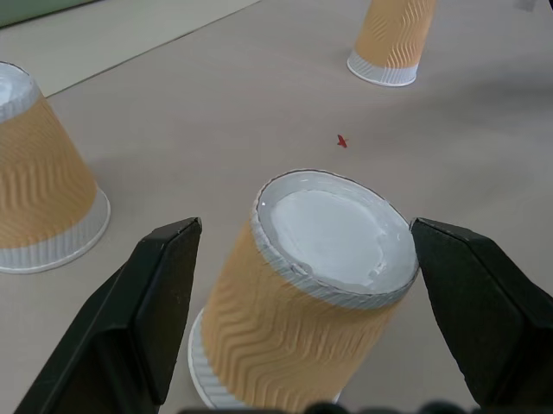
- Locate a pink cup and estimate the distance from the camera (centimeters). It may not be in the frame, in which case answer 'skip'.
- skip
- Along the viewing direction, how far away is the spot at (277, 219)? No need to be exact.
- Roughly 10 centimetres from the viewpoint.
- How distant is the spot at (187, 88) from the spot at (44, 271)? No need to be exact.
- 19 centimetres or so.
